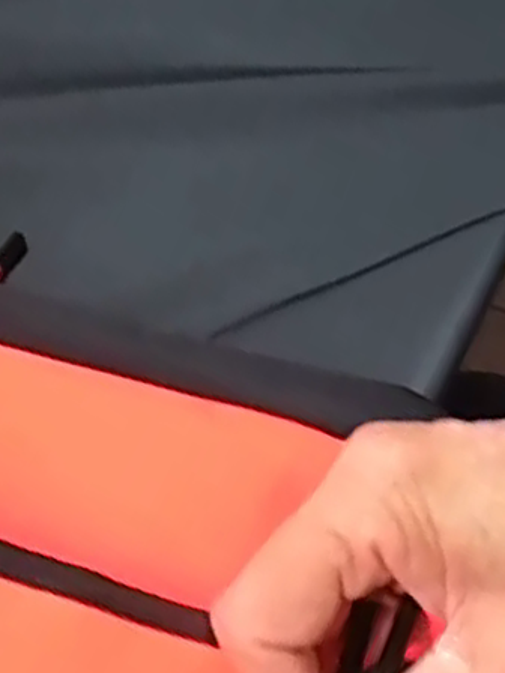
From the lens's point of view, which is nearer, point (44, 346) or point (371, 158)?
point (44, 346)

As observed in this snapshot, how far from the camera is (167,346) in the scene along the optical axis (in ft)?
1.198

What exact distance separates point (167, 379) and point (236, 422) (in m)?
0.031

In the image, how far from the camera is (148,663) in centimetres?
28.7

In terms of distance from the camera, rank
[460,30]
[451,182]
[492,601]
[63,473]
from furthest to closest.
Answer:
[460,30] → [451,182] → [63,473] → [492,601]

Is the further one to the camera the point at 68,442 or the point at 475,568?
the point at 68,442

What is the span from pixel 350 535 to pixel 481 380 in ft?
1.043

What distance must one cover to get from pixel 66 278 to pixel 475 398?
0.222 m

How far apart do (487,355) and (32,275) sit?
3.043 ft

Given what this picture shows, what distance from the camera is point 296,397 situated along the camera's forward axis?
35.5 cm

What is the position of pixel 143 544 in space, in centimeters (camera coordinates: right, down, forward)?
(-3.3, 6.4, 31.3)

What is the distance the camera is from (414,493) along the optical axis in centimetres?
21.2

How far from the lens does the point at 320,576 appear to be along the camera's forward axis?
217mm

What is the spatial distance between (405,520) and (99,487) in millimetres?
141

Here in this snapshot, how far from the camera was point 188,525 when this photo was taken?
31.7cm

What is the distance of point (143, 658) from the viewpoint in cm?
28.7

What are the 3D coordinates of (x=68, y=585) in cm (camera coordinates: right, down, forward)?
(-5.1, 7.0, 28.9)

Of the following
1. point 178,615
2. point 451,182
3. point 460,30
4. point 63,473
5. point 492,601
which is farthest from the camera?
point 460,30

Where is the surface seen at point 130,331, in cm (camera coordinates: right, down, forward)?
(-4.5, -0.2, 36.7)

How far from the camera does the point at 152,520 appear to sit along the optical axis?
317 mm

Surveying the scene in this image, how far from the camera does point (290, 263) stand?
1.380 ft

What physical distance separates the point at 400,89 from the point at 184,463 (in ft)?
0.769

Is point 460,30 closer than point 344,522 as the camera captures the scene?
No
